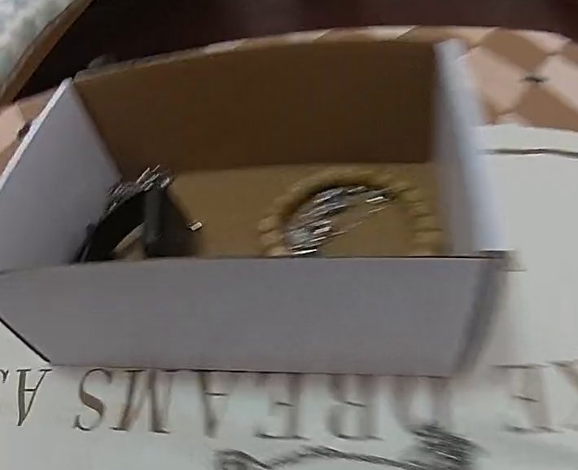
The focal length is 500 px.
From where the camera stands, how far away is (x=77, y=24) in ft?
5.639

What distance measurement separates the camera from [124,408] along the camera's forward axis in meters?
0.184

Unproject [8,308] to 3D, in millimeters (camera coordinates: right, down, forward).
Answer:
(-104, 22, 165)

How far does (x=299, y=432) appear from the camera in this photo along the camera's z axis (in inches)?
6.62

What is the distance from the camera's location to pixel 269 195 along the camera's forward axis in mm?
247

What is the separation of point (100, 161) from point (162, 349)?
4.81 inches

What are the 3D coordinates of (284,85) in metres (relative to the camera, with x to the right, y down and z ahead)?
(-0.002, -0.070, 0.225)

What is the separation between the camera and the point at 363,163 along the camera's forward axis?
253 millimetres

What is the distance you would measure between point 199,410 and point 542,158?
213 millimetres

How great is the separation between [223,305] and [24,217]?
10.2 centimetres

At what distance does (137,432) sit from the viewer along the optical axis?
0.578 ft

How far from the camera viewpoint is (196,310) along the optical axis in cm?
15.4

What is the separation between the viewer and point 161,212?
20.6 cm

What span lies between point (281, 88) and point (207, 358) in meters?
0.126

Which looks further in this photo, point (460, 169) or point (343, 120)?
point (343, 120)

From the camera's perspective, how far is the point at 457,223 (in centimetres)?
18.4

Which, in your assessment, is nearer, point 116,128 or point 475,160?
point 475,160

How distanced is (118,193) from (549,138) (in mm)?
238

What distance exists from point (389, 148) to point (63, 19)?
2.420ft

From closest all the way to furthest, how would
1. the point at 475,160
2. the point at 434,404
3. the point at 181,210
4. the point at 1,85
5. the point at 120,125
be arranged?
the point at 475,160
the point at 434,404
the point at 181,210
the point at 120,125
the point at 1,85

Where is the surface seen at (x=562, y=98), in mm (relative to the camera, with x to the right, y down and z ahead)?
(171, -96, 279)

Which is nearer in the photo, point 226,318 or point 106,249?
point 226,318

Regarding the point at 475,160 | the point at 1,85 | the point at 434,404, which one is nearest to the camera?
the point at 475,160
